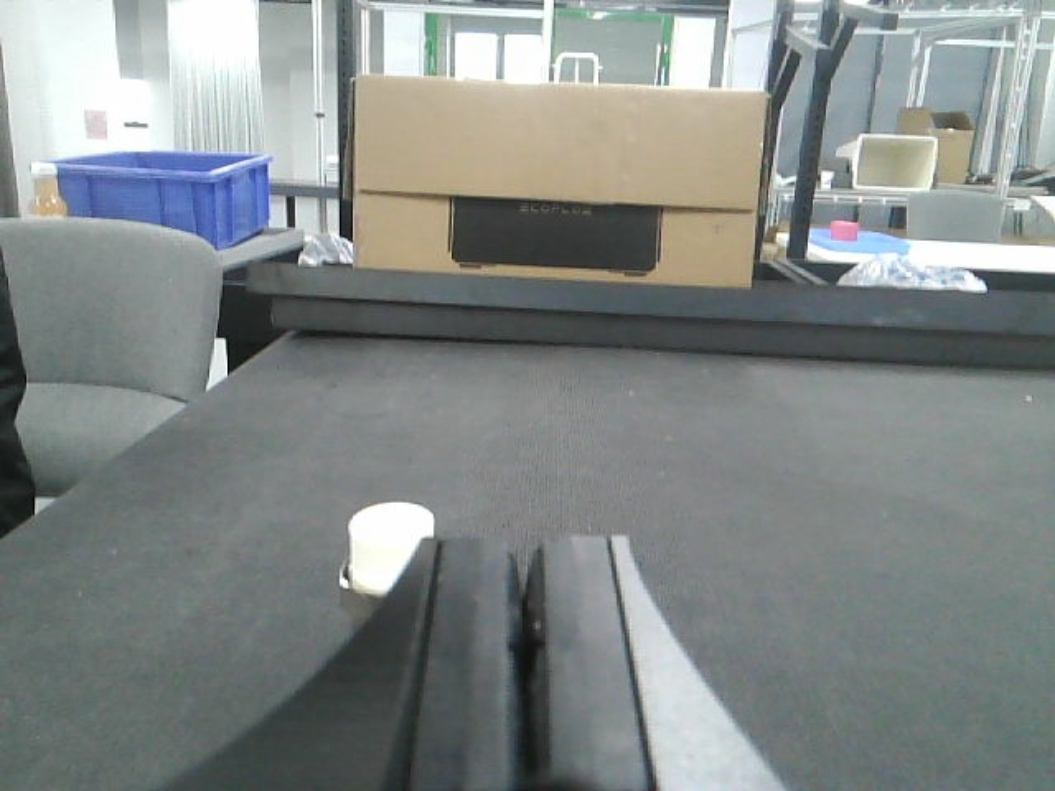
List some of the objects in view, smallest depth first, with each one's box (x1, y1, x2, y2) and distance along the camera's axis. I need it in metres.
white cylindrical object: [348, 503, 435, 597]; 0.305 m
cardboard box: [346, 76, 767, 287]; 0.898 m
gray chair: [0, 218, 223, 498]; 1.146 m
blue plastic crate: [54, 152, 270, 249]; 1.513 m

